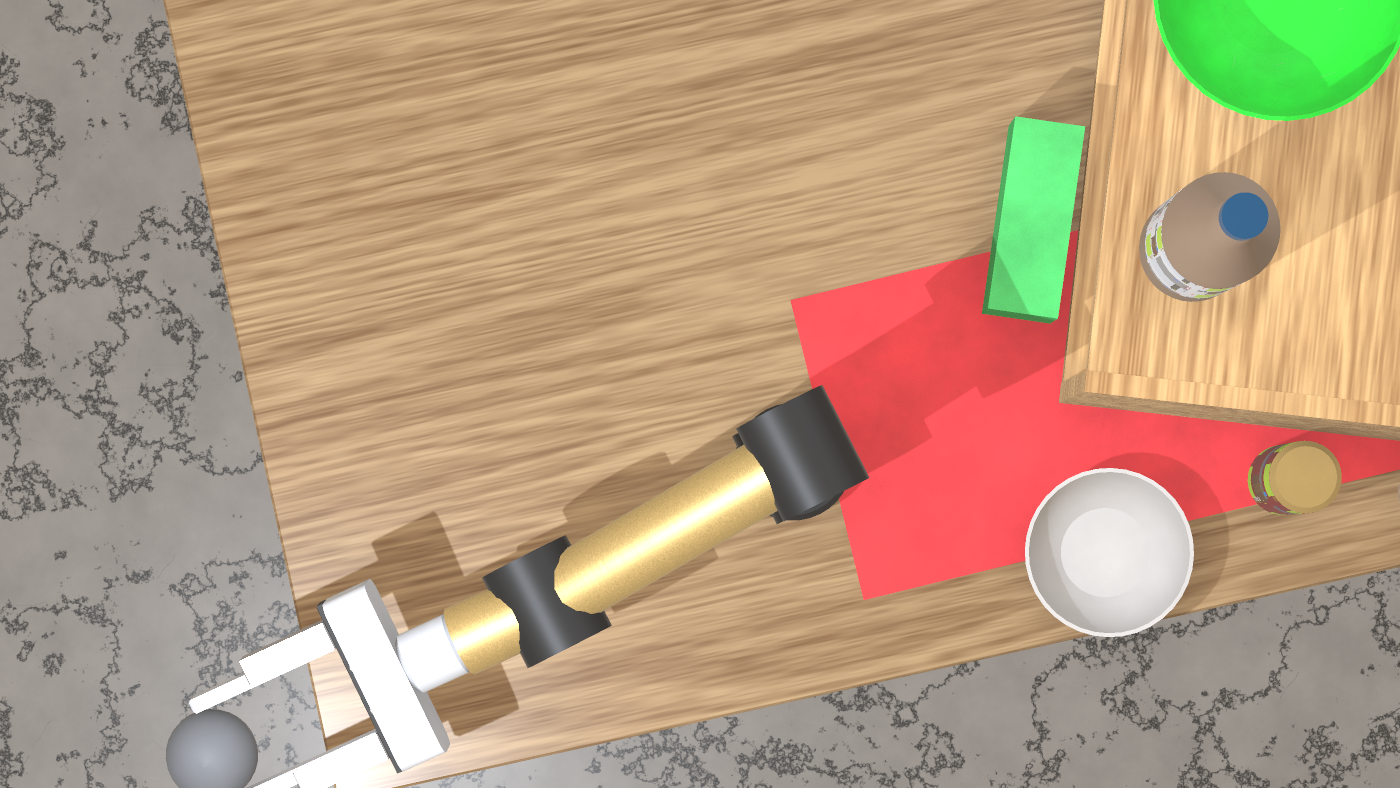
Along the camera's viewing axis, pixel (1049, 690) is 4.23 meters out.
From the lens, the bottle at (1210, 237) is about 2.87 meters away.
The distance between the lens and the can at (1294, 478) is 3.19 meters.
